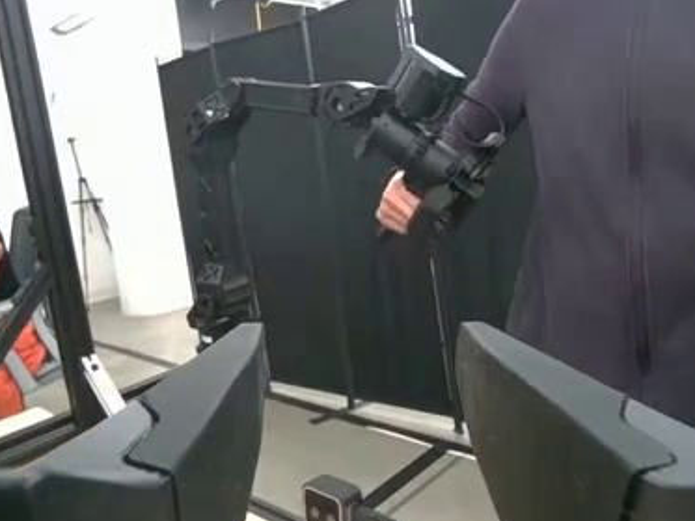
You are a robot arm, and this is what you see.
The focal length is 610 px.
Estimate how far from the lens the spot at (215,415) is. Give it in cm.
Approx. 7.1 cm
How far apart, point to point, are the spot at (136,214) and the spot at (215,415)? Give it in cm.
Approx. 374.0 cm
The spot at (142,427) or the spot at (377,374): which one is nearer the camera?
The spot at (142,427)
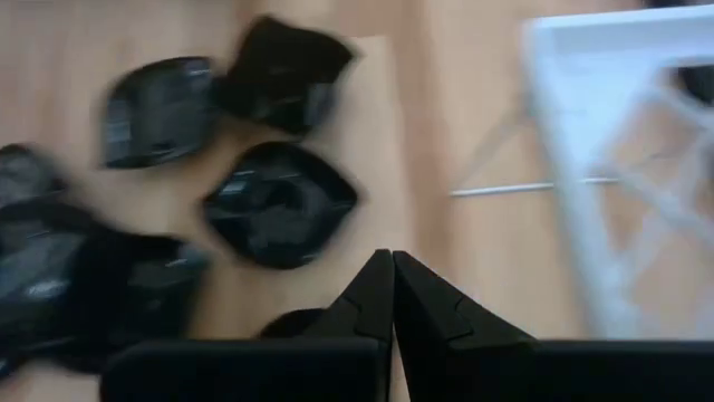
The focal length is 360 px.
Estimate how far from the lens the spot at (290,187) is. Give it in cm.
Approx. 24.5 cm
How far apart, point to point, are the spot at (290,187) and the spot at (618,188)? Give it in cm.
Approx. 23.7 cm
